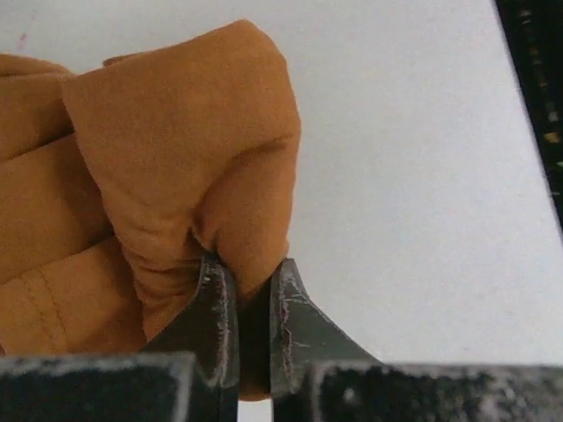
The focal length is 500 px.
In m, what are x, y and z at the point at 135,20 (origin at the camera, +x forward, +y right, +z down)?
(0.159, -0.047, -0.062)

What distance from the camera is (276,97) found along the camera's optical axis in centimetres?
11.7

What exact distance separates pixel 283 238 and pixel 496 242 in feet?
0.382

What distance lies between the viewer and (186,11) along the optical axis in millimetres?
164

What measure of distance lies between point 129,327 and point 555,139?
0.193 m

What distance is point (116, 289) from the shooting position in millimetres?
120

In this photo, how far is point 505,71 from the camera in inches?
8.02

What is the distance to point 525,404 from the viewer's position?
0.109 ft

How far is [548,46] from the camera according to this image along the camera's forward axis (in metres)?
0.213

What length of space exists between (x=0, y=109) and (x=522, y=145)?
0.620 ft

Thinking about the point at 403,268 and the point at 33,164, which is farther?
the point at 403,268

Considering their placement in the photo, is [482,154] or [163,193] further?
[482,154]

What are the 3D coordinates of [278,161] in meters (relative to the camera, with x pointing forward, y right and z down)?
(0.121, -0.001, -0.012)

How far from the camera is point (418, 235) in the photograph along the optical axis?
7.58 inches

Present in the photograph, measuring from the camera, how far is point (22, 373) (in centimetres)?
3.4

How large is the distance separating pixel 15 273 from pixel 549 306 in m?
0.202

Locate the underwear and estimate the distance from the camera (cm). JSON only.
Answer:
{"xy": [166, 138], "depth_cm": 11.2}
